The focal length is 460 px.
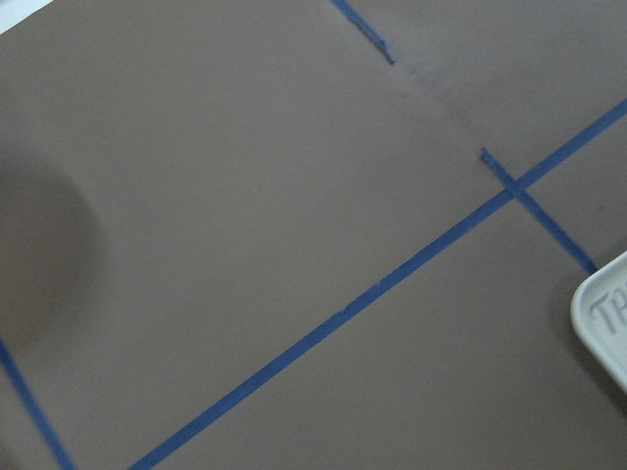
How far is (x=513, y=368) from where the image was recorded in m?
0.326

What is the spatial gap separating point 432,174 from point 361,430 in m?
0.201

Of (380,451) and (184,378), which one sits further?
(184,378)

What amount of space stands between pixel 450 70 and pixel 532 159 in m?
0.100

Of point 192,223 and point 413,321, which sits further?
point 192,223

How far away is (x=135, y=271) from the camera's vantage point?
365 mm

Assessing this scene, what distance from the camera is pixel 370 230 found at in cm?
35.6

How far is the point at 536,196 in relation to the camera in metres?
0.353

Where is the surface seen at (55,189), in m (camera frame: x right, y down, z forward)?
(-0.219, -0.041, 0.386)

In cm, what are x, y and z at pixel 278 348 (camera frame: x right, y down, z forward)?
(-2.7, 8.3, 34.3)

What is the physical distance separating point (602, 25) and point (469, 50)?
0.367 feet

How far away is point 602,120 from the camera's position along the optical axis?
361mm

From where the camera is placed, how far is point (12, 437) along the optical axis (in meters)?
0.347

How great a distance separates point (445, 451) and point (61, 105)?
423mm

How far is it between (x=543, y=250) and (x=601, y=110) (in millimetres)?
126

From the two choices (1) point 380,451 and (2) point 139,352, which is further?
(2) point 139,352

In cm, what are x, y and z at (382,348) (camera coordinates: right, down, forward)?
(5.1, 8.2, 33.7)

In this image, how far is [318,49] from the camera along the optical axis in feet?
1.296

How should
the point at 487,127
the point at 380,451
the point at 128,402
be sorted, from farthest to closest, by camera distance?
1. the point at 487,127
2. the point at 128,402
3. the point at 380,451

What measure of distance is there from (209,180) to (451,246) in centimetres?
20.1

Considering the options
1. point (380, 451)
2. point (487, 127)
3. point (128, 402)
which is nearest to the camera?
point (380, 451)

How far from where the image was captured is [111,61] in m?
0.411

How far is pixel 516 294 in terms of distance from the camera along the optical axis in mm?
338
